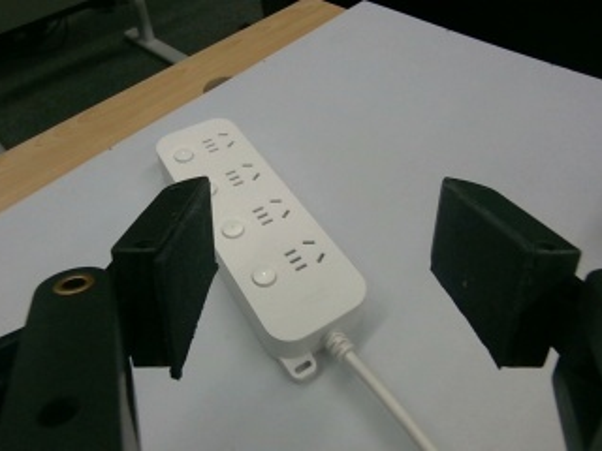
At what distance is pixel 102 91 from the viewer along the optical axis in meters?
1.680

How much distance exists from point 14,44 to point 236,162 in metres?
2.264

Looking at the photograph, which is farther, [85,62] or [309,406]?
[85,62]

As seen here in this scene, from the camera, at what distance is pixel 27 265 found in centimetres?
29.2

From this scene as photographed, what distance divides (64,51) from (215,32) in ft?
2.354

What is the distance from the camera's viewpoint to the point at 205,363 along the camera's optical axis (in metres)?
0.246

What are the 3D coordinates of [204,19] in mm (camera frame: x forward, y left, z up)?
(2084, 501, 1065)

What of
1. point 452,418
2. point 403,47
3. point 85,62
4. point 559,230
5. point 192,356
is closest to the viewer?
point 452,418

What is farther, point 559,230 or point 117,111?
point 117,111

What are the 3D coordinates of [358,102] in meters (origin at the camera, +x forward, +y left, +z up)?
(0.413, -0.058, 0.125)

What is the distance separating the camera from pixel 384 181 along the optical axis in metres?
0.343

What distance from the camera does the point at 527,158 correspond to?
1.174 feet

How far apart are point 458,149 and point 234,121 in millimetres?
212

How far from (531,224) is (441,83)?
0.389 m

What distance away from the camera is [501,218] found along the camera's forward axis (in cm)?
8.7

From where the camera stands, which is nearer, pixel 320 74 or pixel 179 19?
pixel 320 74

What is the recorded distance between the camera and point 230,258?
257mm

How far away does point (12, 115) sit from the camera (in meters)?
1.571

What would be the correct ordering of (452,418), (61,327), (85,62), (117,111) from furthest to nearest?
(85,62) → (117,111) → (452,418) → (61,327)

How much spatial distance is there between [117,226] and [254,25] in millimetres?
380

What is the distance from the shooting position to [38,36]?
1998 mm

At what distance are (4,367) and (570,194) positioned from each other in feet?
1.247

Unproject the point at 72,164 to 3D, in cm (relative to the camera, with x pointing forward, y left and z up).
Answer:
(37.9, 21.6, 5.8)
